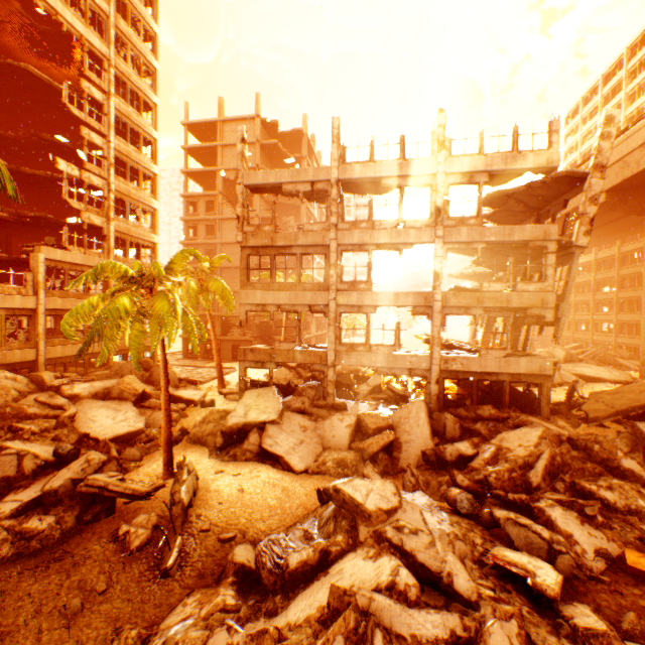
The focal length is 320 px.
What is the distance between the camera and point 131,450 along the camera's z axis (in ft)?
46.2

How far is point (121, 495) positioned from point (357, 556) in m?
7.73

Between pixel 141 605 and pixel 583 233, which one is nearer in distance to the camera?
pixel 141 605

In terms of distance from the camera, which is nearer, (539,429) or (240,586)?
(240,586)

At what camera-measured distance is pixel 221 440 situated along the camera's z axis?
1375 centimetres

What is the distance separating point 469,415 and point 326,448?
6.73 metres

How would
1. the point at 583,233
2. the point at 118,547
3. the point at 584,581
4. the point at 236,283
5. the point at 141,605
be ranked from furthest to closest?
the point at 236,283, the point at 583,233, the point at 118,547, the point at 141,605, the point at 584,581

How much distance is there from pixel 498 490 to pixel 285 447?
7417mm

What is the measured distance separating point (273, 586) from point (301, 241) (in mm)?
13637

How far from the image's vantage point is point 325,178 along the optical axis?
634 inches

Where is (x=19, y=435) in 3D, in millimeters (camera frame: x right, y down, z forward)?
(-11291, 4227, 12023)

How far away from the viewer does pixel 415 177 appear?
15.6 m

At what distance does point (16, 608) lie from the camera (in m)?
6.91

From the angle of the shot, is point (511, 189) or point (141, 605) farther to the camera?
point (511, 189)

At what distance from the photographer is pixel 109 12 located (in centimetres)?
2316

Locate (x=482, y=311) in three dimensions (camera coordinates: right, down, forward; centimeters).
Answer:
(743, -49, 1499)

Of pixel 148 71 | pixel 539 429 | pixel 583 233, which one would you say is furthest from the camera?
pixel 148 71

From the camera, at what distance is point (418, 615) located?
473cm

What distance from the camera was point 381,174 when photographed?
51.2 ft

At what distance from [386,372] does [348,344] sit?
2327 mm

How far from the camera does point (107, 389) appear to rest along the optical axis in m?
17.9

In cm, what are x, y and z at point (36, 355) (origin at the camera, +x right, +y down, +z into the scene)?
(-1667, 191, 1881)

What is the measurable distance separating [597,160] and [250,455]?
64.0 feet
